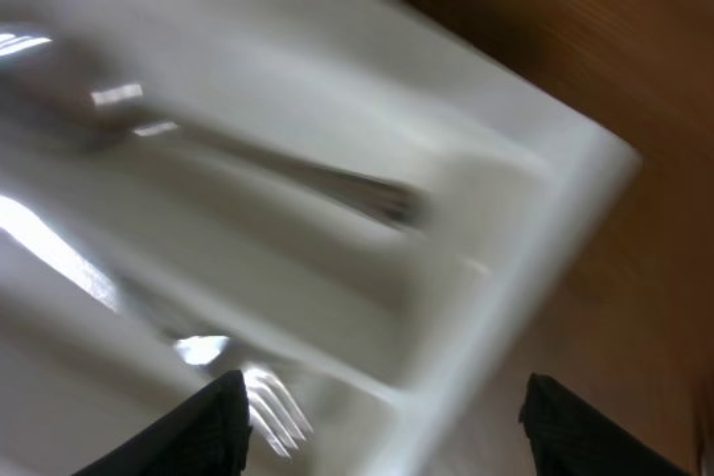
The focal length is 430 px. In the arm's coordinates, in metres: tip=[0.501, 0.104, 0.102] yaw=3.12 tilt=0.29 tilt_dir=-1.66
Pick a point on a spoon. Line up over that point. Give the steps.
Spoon: at (40, 79)
Spot straight below the gripper: (381, 279)
Offset right in the picture: about -0.148 m
Offset up in the picture: about 0.089 m
Picture right, in the arm's axes = (cos(yaw), sin(yaw)) = (cos(3.12), sin(3.12)) = (-1.000, 0.022)
Picture up, in the arm's axes = (-sin(yaw), cos(yaw)) = (-0.022, -1.000)
Move = offset right * picture right + offset up * picture up = -0.148 * (-1.000, 0.022) + 0.089 * (-0.022, -1.000) = (0.146, -0.092) m
New position = tip + move = (0.501, 0.104) + (0.146, -0.092) = (0.647, 0.012) m
Length of the move = sqrt(0.146^2 + (-0.092)^2) = 0.173 m
Lined up before the move (within 0.02 m)? 0.173 >= 0.02, so no
